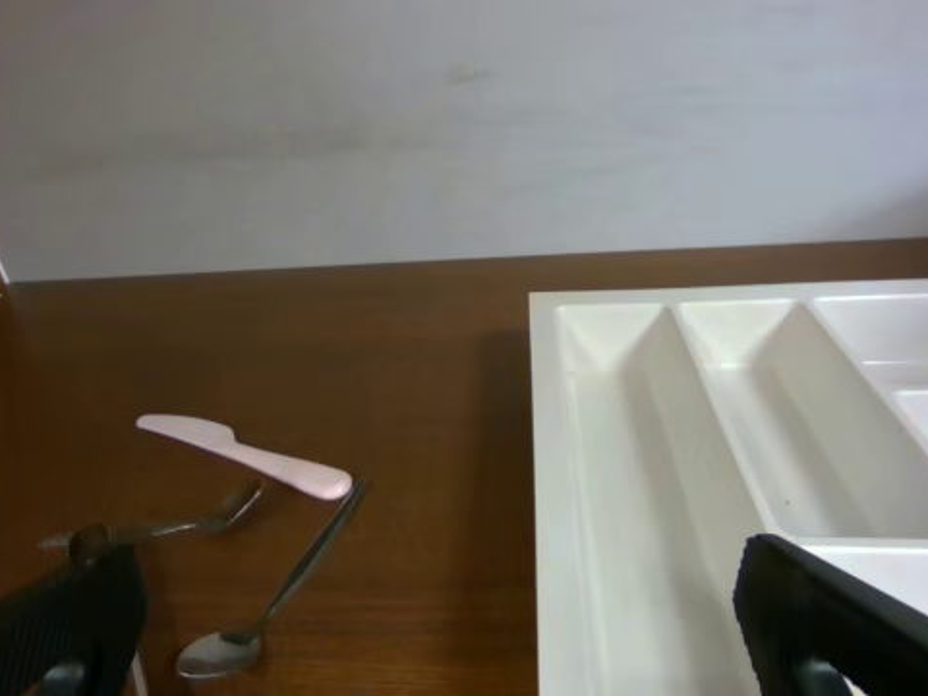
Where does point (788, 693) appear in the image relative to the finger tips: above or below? Below
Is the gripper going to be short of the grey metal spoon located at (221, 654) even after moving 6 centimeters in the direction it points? Yep
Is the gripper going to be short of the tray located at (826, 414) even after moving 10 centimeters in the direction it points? Yep
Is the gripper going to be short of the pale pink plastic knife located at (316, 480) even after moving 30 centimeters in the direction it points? Nope
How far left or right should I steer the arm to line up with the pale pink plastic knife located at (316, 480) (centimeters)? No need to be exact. Left 7 centimeters
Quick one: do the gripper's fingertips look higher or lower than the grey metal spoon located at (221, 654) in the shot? Higher
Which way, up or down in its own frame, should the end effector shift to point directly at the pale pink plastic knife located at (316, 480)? Down
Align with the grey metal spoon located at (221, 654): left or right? Left
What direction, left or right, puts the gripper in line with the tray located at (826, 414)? Right
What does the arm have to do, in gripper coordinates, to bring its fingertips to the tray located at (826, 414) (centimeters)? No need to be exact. Right 21 centimeters, down 11 centimeters and forward 23 centimeters
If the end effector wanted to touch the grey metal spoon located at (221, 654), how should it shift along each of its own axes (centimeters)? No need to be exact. Left 10 centimeters, down 16 centimeters and forward 11 centimeters
